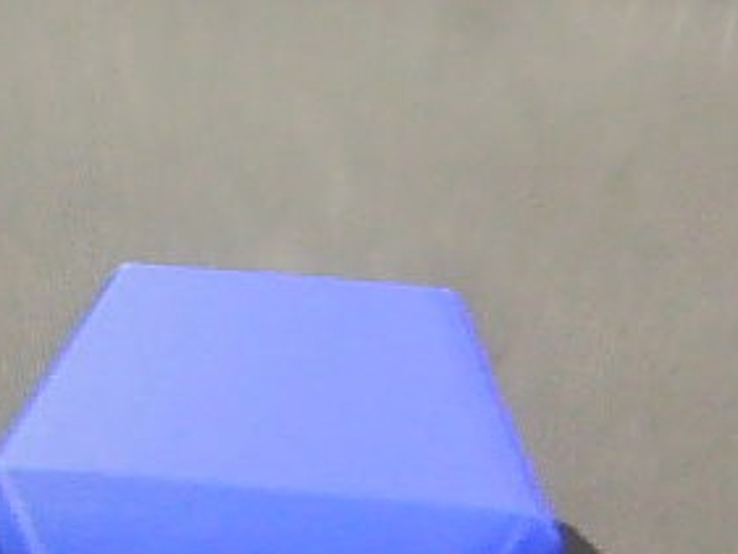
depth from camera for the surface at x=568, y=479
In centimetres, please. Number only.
40.0
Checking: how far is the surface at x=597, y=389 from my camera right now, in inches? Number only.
16.7
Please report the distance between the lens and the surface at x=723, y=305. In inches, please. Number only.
17.6
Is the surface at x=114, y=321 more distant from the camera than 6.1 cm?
yes
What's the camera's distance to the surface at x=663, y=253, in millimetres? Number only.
463
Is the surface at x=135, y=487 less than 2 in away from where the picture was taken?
no
